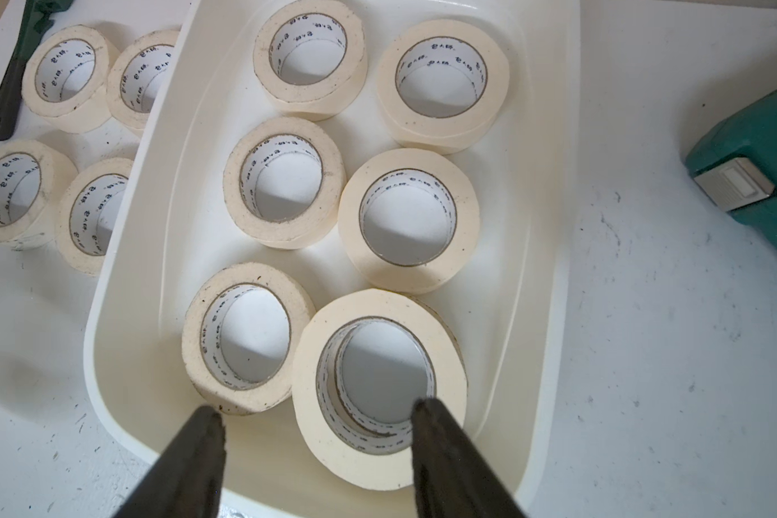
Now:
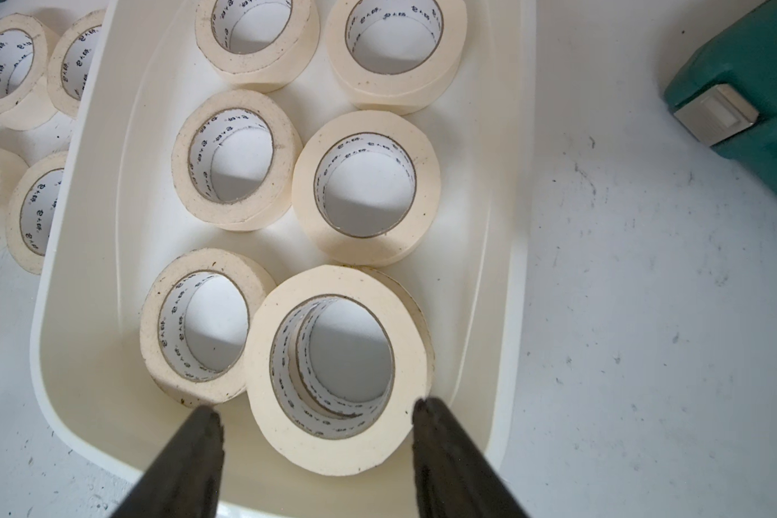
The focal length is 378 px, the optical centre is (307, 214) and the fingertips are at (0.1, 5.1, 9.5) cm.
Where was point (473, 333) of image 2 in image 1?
[505, 365]
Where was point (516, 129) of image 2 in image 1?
[559, 181]
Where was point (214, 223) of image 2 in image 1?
[260, 239]
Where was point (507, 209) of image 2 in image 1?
[545, 251]
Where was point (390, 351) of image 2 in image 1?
[430, 376]
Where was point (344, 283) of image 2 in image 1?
[391, 307]
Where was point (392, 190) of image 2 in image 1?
[430, 224]
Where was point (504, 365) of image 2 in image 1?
[542, 397]
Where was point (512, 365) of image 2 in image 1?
[550, 400]
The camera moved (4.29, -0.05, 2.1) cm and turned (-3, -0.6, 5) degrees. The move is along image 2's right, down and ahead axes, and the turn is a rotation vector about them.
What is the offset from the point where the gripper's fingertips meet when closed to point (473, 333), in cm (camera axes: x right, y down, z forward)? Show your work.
Match in image 1: (505, 365)
Lens distortion: small
With the camera's turn undone = (505, 365) rotated by (3, 0.6, -5) degrees = (518, 326)
Shift in x = 518 - 473 = 45 px
Pixels from centre = 518 - 307 = 211 px
Depth = (focal length * move right - pixels from centre * move ahead) / shift = (378 * 4.29 - 211 * 2.1) / 45 = (1621.62 - 443.1) / 45 = 1178.52 / 45 = 26.2 cm
Right of the camera ≈ 11.5 cm
Down from the camera ≈ 7.7 cm
From the fingertips = (right, down, depth) - fingertips = (11.5, 7.7, 26.2) - (0.1, 5.1, 9.5) = (11.4, 2.6, 16.7) cm
Between the fingers? no
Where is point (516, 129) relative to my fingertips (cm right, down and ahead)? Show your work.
Match in image 1: (559, 181)
Lens distortion: small
With the camera's turn undone = (559, 181) rotated by (3, 0.6, -5) degrees = (562, 138)
Shift in x = 562 - 516 = 46 px
Pixels from centre = 562 - 307 = 255 px
Depth = (focal length * move right - pixels from centre * move ahead) / shift = (378 * 4.29 - 255 * 2.1) / 46 = (1621.62 - 535.5) / 46 = 1086.12 / 46 = 23.6 cm
Right of the camera ≈ 13.1 cm
Down from the camera ≈ -4.9 cm
From the fingertips = (right, down, depth) - fingertips = (13.1, -4.9, 23.6) - (0.1, 5.1, 9.5) = (13.0, -10.0, 14.1) cm
Between the fingers? no
